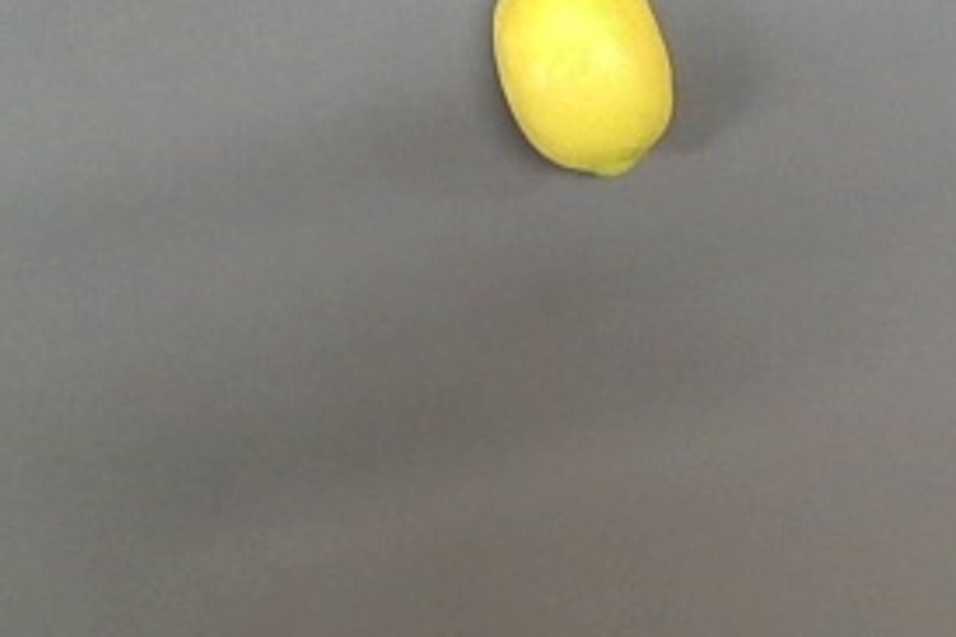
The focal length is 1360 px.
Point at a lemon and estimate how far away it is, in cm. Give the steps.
Pixel: (579, 50)
Endpoints: (495, 54), (667, 54)
Span in pixels = 667 − 495 = 172 px
True span ≈ 6.3 cm
Distance from the camera = focal length × true span / span in pixels = 1360 × 6.3 / 172 = 49.8 cm
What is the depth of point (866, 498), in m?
0.59
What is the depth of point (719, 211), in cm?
55.9
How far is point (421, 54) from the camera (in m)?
0.54
